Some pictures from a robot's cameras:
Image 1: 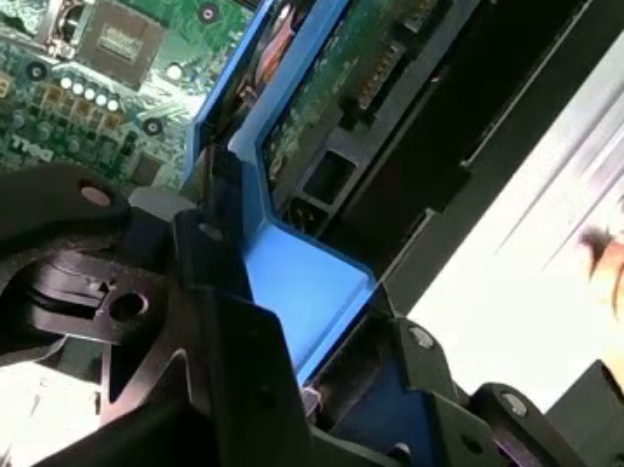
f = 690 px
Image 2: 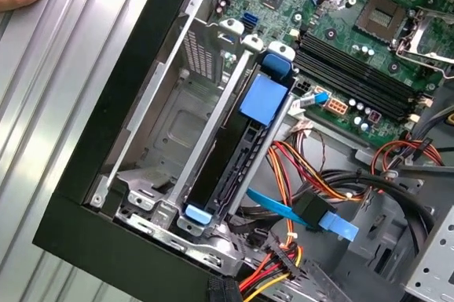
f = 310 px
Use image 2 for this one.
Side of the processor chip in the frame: right.
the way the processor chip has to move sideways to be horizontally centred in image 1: right.
